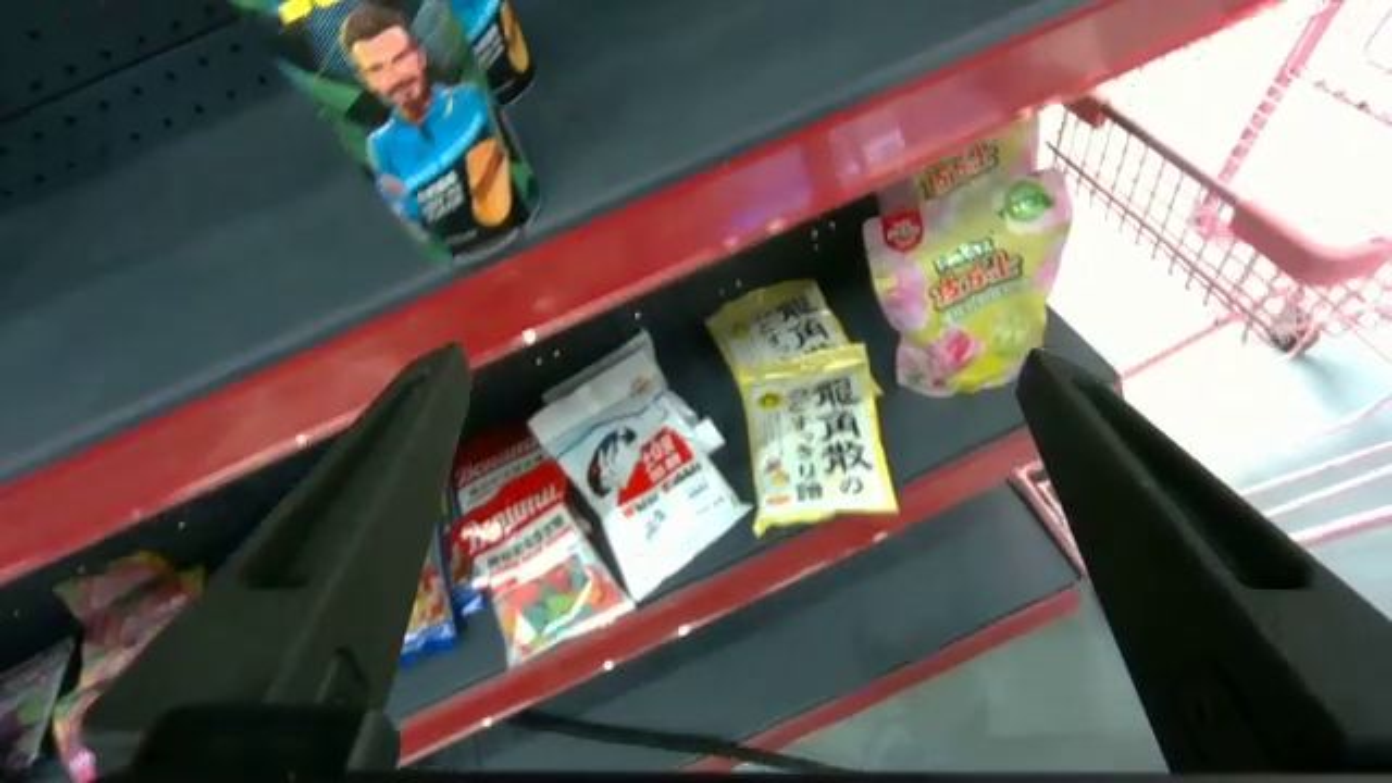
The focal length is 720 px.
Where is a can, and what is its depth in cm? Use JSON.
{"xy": [375, 55], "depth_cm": 25.5}
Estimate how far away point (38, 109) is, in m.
0.477
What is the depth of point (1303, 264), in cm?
48.1
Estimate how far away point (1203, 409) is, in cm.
119.7
